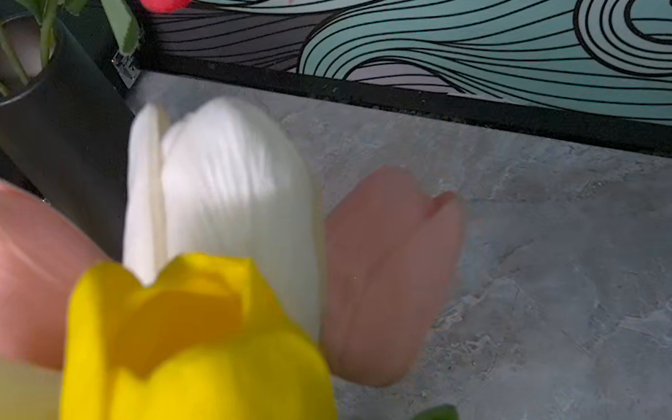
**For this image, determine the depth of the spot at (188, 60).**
~55.5 centimetres

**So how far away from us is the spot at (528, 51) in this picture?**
~45.8 centimetres

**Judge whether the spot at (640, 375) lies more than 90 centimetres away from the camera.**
No

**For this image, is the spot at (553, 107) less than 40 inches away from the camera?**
Yes

